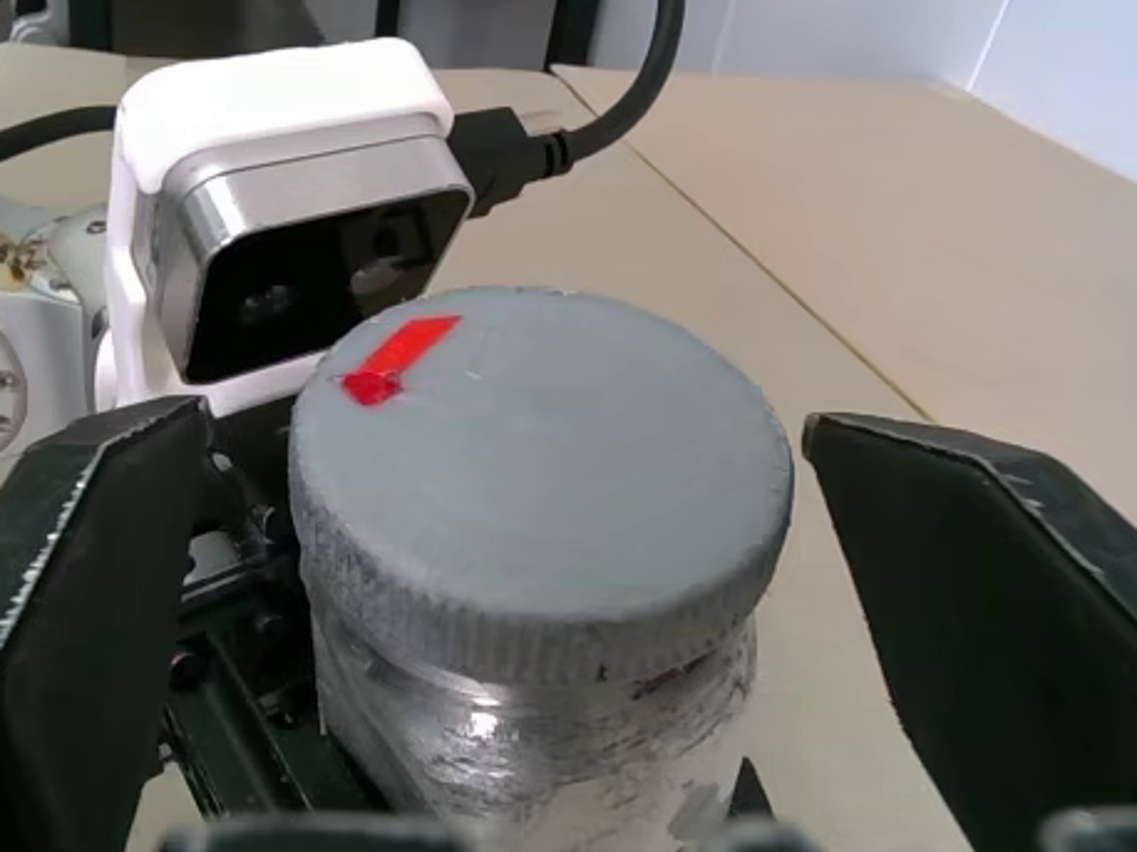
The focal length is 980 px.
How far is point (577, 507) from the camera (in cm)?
8.9
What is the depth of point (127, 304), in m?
0.143
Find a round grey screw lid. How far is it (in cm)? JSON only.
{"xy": [539, 488], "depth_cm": 9.0}
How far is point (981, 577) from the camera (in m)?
0.075
